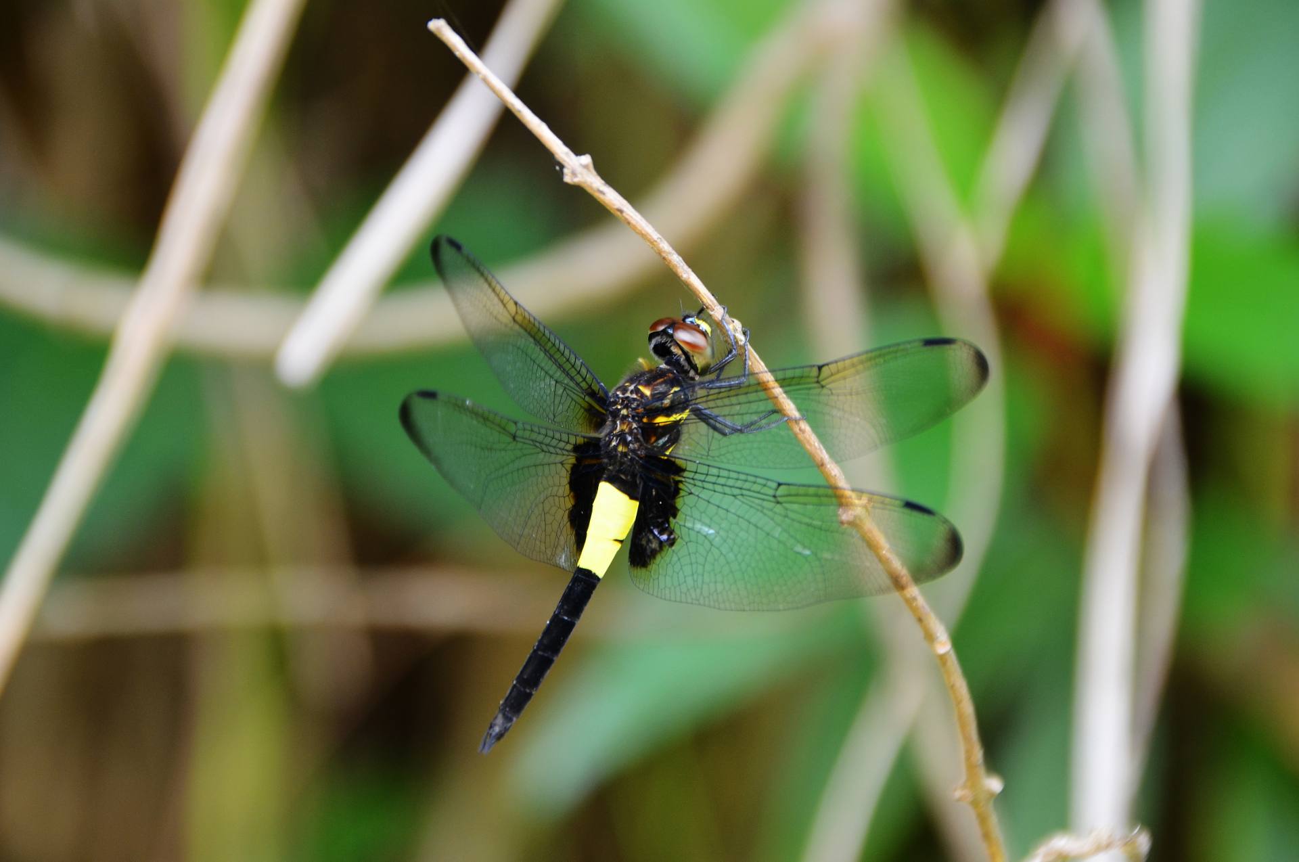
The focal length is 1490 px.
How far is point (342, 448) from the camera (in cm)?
19.3
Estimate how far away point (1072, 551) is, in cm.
18.1
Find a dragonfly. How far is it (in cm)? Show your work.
Position in the image: (681, 465)
Opposite edges: (411, 439), (956, 532)
Apparent size = sqrt((956 - 411)^2 + (532 - 439)^2) = 553 px
Real size: about 5.3 cm
Depth = focal length * real size / apparent size = 1490 * 5.3 / 553 = 14.3 cm
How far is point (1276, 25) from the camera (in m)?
0.180
